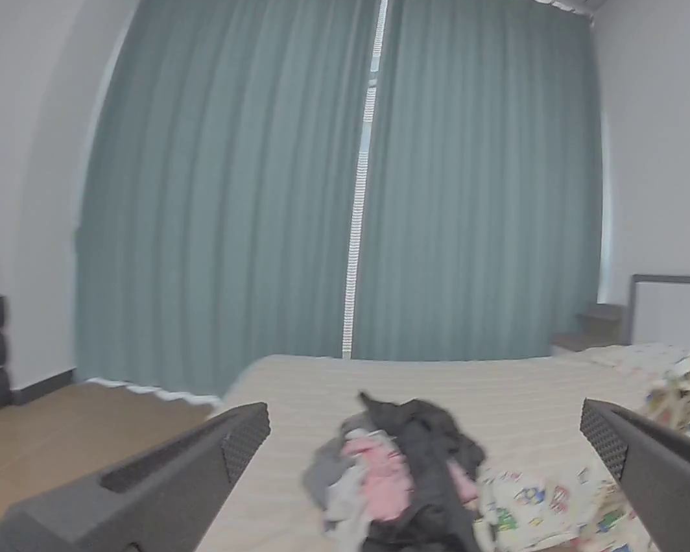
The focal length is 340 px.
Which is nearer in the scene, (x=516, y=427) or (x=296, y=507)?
(x=296, y=507)

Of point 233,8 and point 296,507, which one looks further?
point 233,8

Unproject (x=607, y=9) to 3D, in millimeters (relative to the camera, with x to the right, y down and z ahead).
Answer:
(1826, -1956, 1474)

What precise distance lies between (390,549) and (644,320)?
1.836 metres

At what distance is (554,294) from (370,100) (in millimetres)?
1638

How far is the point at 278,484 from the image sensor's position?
63.0 centimetres

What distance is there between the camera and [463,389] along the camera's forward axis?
1.151 metres

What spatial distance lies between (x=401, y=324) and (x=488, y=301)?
0.529 meters

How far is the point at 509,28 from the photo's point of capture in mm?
1713

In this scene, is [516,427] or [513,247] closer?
[516,427]

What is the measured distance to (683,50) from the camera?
3.102 feet

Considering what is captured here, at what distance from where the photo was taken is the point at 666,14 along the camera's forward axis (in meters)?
0.988

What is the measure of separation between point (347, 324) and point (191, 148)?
4.319ft

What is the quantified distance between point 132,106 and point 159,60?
33.0cm

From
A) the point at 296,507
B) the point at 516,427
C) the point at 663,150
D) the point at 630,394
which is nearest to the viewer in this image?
the point at 296,507

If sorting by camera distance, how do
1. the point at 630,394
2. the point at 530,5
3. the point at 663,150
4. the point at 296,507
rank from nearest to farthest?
the point at 296,507, the point at 630,394, the point at 663,150, the point at 530,5

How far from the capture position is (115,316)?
185.9cm

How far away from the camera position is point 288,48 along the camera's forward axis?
1.750m

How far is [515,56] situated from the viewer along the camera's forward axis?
1723 mm

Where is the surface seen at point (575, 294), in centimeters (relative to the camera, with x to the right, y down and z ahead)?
(146.0, 15.2, 182.4)

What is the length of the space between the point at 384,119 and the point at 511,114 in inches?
32.03

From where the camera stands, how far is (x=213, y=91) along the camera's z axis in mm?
1775

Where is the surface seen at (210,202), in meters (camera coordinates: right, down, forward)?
(-0.750, -0.389, 1.809)
